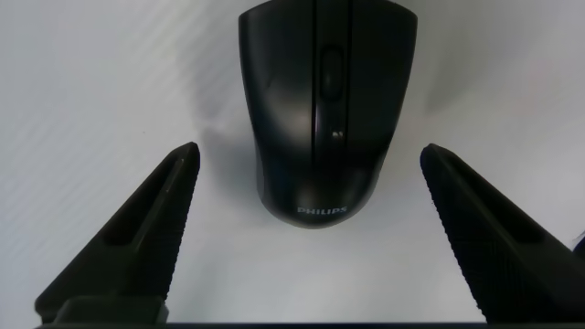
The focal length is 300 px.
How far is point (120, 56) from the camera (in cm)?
11.6
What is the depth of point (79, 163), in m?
0.144
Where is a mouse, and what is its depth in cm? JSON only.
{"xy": [327, 48], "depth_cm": 9.0}
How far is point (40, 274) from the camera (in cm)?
19.1
